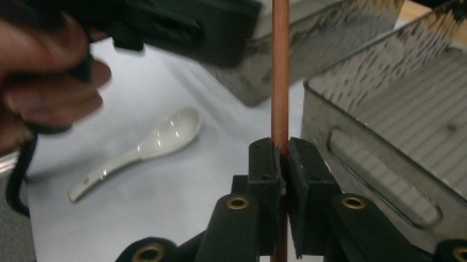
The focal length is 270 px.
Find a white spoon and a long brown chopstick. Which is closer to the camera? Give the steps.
White spoon: pixel (147, 150), depth ≈ 25.1 cm
Long brown chopstick: pixel (279, 74), depth ≈ 9.8 cm
Depths: 9.8 < 25.1
Closer to the camera: long brown chopstick
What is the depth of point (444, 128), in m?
0.252
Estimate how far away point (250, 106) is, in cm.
28.8
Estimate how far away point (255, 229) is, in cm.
6.0
